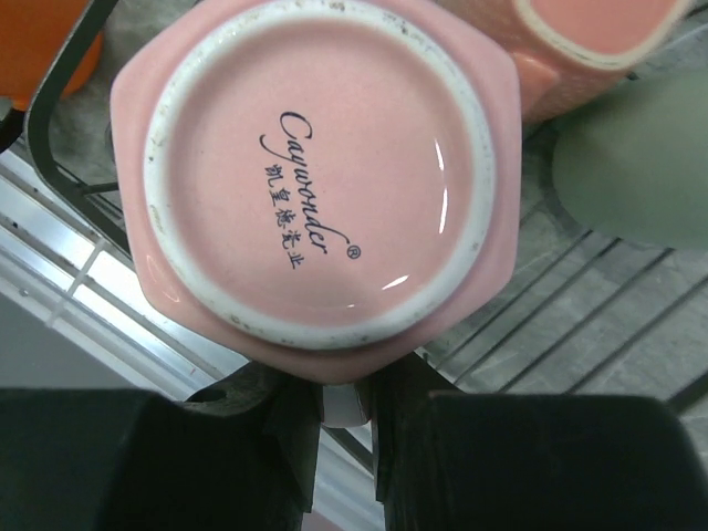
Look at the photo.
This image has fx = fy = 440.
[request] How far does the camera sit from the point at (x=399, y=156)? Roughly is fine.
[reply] About 0.06m.
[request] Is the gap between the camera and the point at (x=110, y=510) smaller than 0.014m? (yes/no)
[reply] No.
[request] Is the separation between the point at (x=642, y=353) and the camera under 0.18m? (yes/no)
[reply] No.
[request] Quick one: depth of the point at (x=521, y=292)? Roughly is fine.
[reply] About 0.27m.
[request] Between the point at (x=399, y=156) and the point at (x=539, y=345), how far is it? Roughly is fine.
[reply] About 0.26m.
